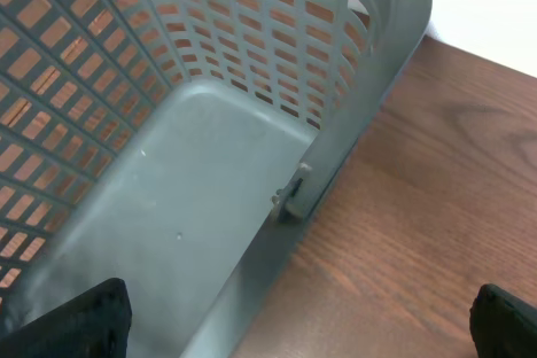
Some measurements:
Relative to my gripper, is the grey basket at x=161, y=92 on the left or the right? left
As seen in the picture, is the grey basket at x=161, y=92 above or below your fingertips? above
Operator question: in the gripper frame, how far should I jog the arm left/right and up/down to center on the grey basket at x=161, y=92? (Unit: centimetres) 17.5 left, then 3.8 down
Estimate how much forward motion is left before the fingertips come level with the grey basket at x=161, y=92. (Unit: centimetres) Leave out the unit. 37.4
